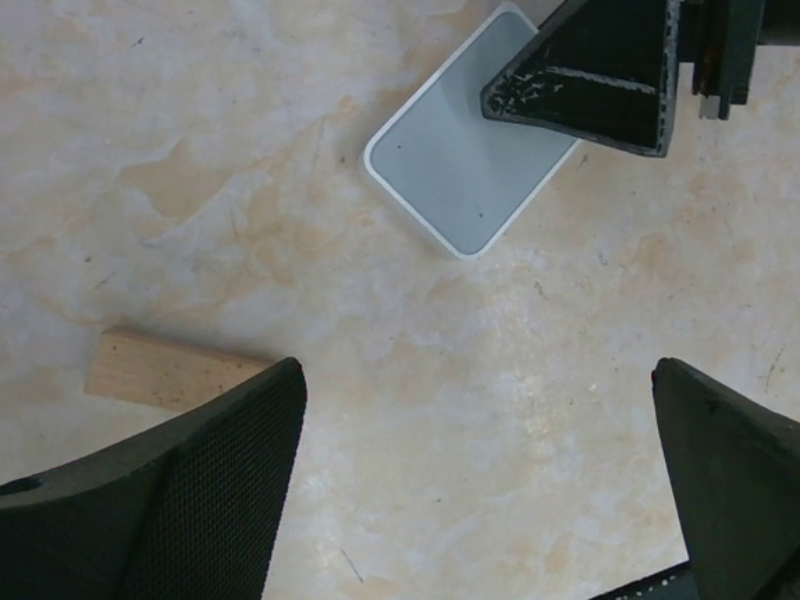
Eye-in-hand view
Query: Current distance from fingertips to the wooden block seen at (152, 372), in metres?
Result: 0.154 m
